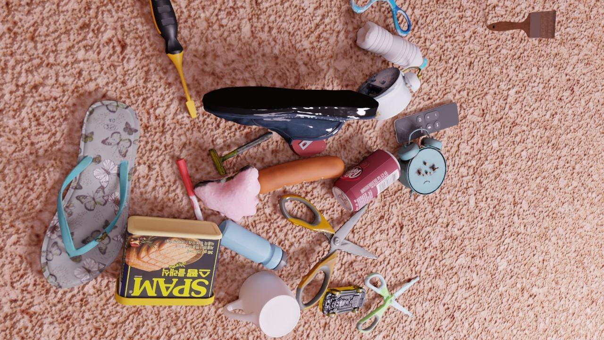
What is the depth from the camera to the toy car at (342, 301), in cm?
78.3
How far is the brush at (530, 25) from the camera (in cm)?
78.4
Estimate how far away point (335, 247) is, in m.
0.738
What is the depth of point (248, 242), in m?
0.676
